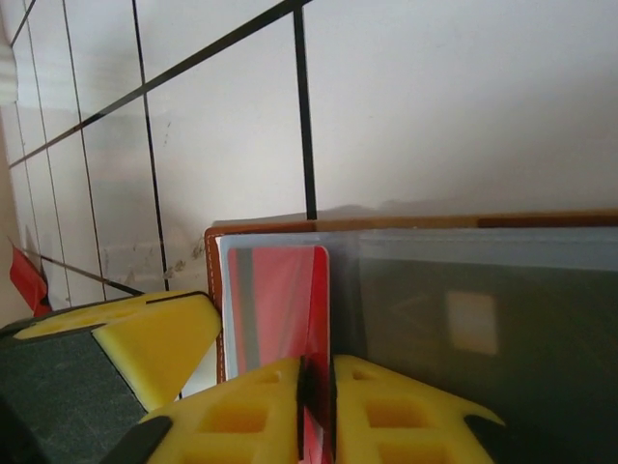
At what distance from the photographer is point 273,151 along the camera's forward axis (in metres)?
0.114

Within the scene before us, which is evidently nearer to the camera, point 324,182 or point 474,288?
point 474,288

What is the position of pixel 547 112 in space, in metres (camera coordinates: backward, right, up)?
(-0.063, 0.040, 0.021)

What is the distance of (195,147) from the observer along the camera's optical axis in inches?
5.71

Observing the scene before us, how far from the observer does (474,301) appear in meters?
0.076

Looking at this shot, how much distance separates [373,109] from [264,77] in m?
0.041

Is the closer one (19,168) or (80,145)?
(80,145)

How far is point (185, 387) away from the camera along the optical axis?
0.180m

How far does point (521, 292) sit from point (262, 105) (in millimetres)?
85

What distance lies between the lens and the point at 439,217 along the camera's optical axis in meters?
0.080

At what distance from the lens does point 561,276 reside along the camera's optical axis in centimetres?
6.5

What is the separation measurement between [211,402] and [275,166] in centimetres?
6.8

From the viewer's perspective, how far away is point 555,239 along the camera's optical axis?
65mm

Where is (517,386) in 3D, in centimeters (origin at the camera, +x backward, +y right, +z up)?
(-7.2, 4.0, -2.9)

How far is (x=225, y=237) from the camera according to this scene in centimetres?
13.3

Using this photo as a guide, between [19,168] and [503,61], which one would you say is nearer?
[503,61]

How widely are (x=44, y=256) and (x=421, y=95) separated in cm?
41.9
